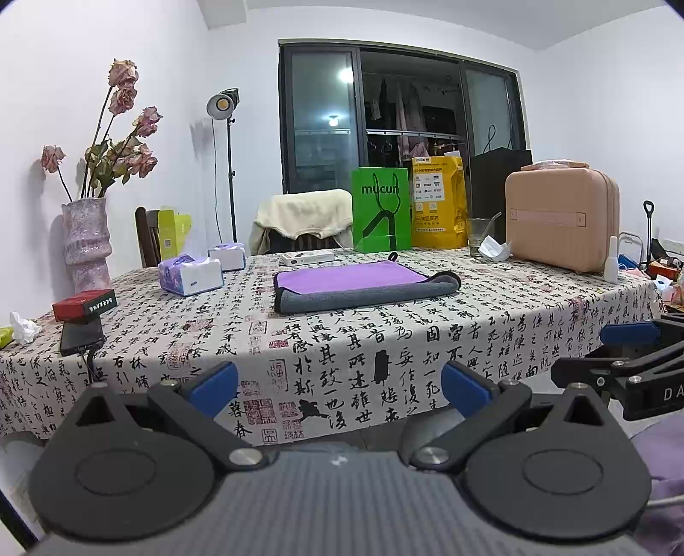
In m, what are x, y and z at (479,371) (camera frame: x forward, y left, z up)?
(0.395, -0.190, -0.118)

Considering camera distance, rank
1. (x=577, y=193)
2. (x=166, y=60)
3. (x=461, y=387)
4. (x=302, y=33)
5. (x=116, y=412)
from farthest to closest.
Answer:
1. (x=302, y=33)
2. (x=166, y=60)
3. (x=577, y=193)
4. (x=461, y=387)
5. (x=116, y=412)

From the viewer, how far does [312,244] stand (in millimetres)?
1808

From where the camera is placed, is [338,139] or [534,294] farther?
[338,139]

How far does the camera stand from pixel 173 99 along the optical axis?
1.34 m

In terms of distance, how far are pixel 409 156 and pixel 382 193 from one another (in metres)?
2.65

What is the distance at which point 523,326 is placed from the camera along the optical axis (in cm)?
39.2

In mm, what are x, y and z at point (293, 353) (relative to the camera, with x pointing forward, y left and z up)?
(338, 50, -75)

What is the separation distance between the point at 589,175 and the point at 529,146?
2670 mm

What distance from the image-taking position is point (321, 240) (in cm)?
179.8

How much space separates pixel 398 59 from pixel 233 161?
1.80 metres

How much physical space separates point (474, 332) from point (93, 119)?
3.625ft

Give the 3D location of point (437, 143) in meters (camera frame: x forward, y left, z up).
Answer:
(3.268, -1.113, 1.608)

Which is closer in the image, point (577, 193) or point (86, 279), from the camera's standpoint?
point (577, 193)

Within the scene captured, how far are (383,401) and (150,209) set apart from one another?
1254mm

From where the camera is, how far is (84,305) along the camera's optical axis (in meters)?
0.43

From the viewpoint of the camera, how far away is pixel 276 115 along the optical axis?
6.935 feet

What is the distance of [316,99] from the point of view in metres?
2.24

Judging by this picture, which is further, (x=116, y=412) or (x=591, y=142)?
(x=591, y=142)

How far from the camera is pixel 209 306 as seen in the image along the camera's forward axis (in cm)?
50.4

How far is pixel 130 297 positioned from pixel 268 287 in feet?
1.05

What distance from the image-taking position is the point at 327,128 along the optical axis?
232.7cm

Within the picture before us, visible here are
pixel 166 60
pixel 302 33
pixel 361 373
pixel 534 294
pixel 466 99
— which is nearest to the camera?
pixel 361 373
